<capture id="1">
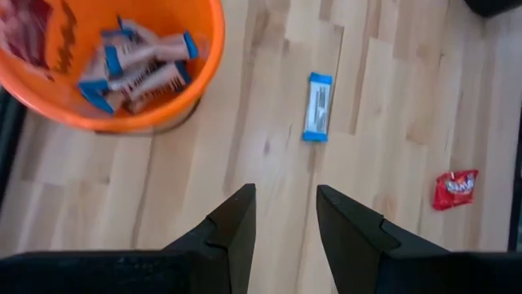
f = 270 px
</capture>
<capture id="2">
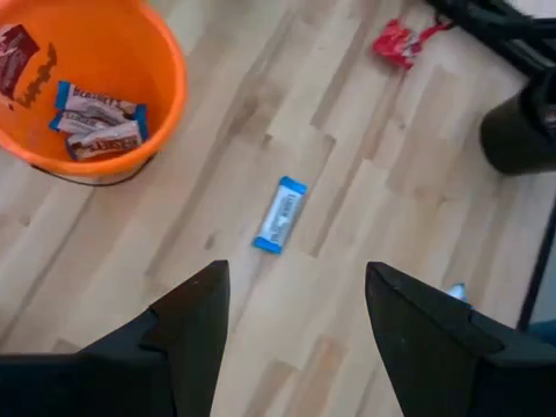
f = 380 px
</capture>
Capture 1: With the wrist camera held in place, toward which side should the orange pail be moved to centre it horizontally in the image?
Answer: right
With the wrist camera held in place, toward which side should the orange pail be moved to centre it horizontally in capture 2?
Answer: right
